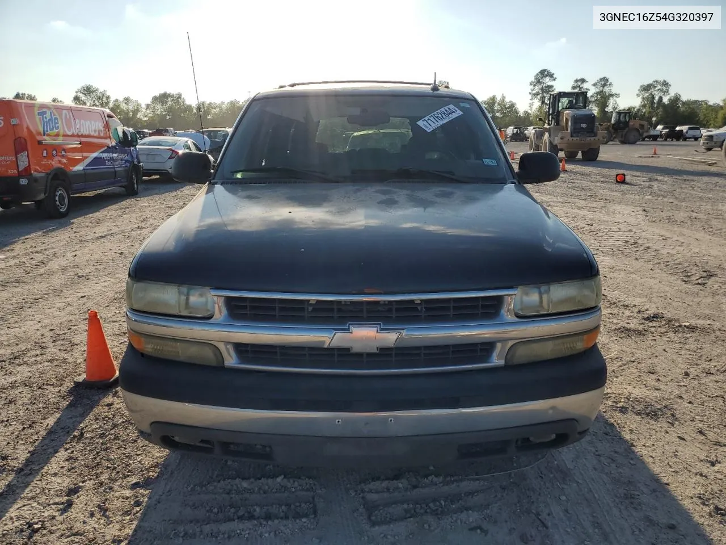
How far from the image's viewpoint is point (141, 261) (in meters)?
2.23

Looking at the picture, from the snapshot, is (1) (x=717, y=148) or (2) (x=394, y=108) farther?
(1) (x=717, y=148)

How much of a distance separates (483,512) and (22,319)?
15.4ft

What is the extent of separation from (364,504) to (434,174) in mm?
1832

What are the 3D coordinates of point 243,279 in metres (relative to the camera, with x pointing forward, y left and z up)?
(2.05, 0.46, -0.03)

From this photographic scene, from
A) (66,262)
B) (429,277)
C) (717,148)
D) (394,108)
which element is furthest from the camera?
(717,148)

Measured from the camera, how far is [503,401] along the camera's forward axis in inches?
80.5

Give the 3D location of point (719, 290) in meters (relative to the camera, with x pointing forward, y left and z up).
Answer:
(5.49, -3.66, -0.18)

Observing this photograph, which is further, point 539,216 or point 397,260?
point 539,216

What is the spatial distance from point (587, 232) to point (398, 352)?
7365mm

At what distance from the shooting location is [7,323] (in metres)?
4.99

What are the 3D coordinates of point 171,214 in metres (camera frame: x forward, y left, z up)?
(10.78, 3.87, 1.17)

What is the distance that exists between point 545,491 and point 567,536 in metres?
0.31

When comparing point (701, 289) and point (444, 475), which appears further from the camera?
point (701, 289)

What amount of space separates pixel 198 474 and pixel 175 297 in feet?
3.51

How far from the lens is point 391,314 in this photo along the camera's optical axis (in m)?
2.04

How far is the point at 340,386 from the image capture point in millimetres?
2029

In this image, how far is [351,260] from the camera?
2062 millimetres

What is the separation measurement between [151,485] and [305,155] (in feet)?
6.53

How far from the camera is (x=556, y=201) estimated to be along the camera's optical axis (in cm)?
1177

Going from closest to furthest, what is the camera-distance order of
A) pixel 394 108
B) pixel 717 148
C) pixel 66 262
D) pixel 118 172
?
pixel 394 108, pixel 66 262, pixel 118 172, pixel 717 148

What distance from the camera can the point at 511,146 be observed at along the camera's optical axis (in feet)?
147

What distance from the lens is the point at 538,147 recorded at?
86.0 feet
